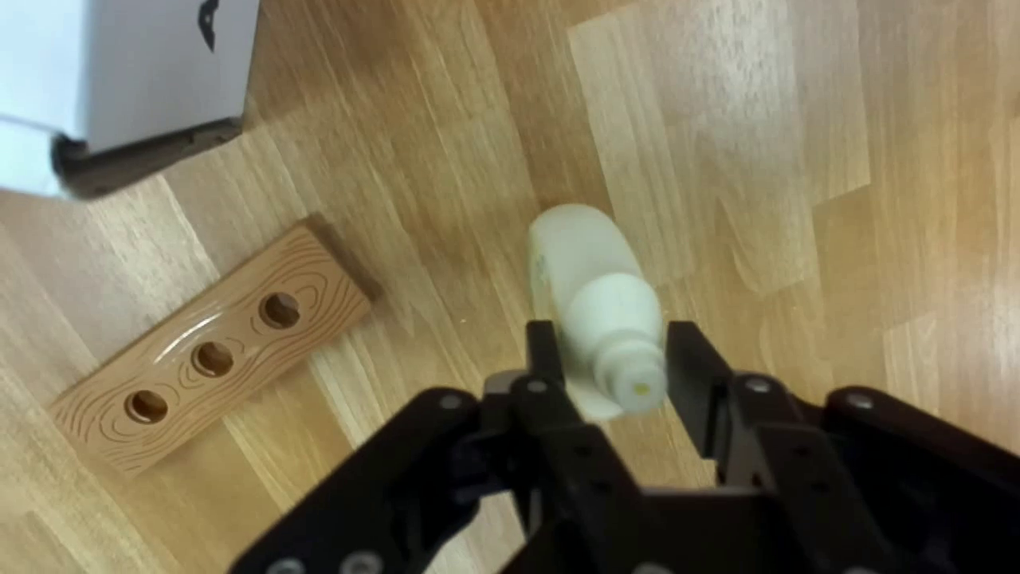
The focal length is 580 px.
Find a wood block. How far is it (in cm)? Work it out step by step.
Position in the image: (245, 335)
Edge pixels: (76, 449), (342, 262)
Size in pixels = sqrt((342 - 76)^2 + (449 - 262)^2) = 325 px
Actual size: about 12.1 cm
Distance = focal length * actual size / size in pixels = 580 * 12.1 / 325 = 21.6 cm
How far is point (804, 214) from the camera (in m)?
0.23
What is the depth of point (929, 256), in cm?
25.4
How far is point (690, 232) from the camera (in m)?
0.23
